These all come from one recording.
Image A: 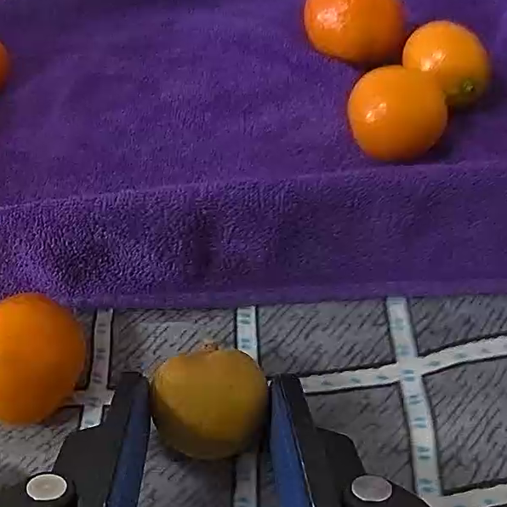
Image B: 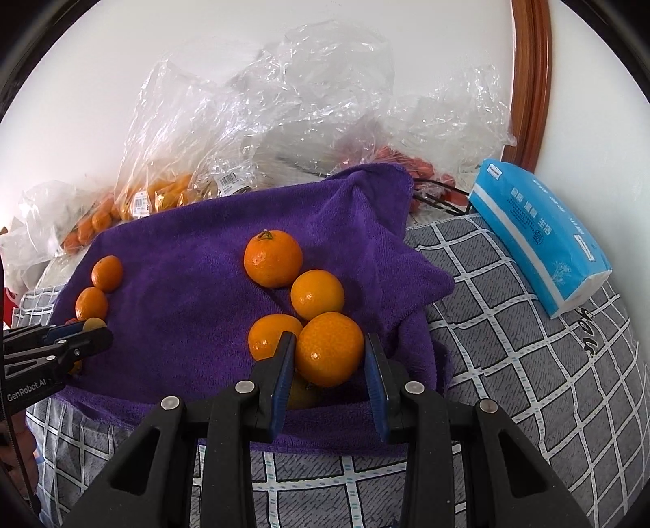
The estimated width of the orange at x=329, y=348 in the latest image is 31 mm.
